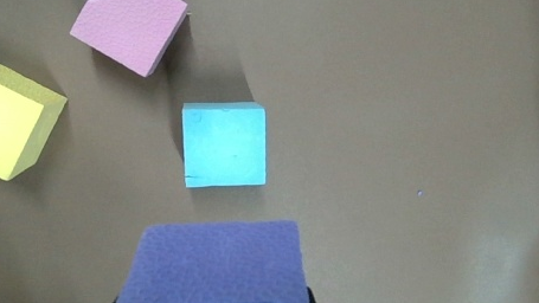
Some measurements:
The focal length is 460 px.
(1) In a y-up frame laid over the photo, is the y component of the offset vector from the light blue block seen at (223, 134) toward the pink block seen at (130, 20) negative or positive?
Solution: positive
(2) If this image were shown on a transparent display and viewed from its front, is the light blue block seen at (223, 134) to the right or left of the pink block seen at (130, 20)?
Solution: right
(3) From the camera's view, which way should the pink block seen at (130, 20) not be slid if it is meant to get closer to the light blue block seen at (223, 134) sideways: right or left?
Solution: left
